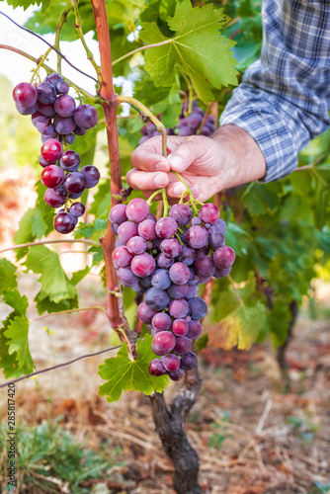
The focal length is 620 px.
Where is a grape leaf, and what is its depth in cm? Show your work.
Pixel: (130, 372)
Edges: (99, 387), (155, 357)
Apparent size = √((155 − 99)² + (387 − 357)²) = 64 px
Real size ≈ 7.6 cm
Distance = focal length × real size / apparent size = 620 × 7.6 / 64 = 73.6 cm
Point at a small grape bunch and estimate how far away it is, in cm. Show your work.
Pixel: (170, 273)
Edges: (172, 205), (178, 379)
Apparent size = √((178 − 172)² + (379 − 205)²) = 174 px
Real size ≈ 18.5 cm
Distance = focal length × real size / apparent size = 620 × 18.5 / 174 = 65.9 cm
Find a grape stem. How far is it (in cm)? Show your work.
Pixel: (159, 129)
Edges: (134, 98), (167, 214)
Apparent size = √((167 − 134)² + (214 − 98)²) = 121 px
Real size ≈ 13.1 cm
Distance = focal length × real size / apparent size = 620 × 13.1 / 121 = 67.1 cm
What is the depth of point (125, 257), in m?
0.66
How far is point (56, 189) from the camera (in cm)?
68.8
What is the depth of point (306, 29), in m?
0.90
